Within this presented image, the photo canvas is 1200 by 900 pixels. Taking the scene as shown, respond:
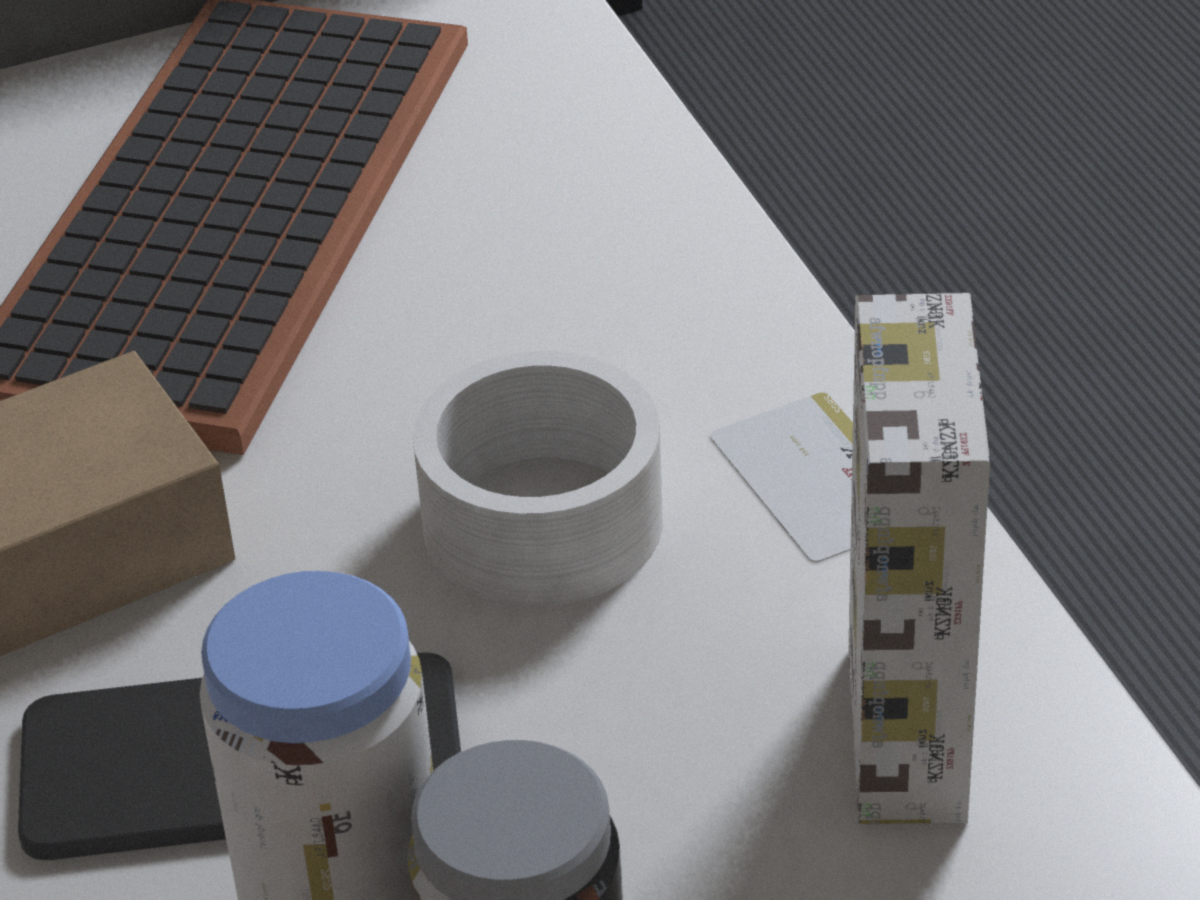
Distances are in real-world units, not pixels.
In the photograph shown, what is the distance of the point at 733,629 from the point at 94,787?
24.1 cm

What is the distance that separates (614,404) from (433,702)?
5.77 inches

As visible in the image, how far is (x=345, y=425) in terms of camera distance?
1.19 m

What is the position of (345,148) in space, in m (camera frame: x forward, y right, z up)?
(1.307, -0.113, 0.134)

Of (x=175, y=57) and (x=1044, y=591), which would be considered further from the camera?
(x=175, y=57)

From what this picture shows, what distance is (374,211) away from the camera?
129.2 cm

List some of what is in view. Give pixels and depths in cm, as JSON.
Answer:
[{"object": "box", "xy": [916, 555], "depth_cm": 93.3}, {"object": "card", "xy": [799, 469], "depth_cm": 115.8}]

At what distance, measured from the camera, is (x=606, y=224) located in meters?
1.28

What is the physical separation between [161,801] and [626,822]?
0.536ft

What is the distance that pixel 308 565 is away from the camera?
1.13 metres

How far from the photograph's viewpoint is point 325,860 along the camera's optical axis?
0.92 metres

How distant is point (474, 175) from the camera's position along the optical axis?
1316 millimetres

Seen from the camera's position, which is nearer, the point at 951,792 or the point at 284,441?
the point at 951,792

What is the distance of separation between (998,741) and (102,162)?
507 millimetres

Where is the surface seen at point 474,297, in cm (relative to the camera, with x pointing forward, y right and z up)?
(125.0, -5.3, 6.5)

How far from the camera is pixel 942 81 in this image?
109.13 inches

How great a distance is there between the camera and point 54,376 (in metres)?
1.20
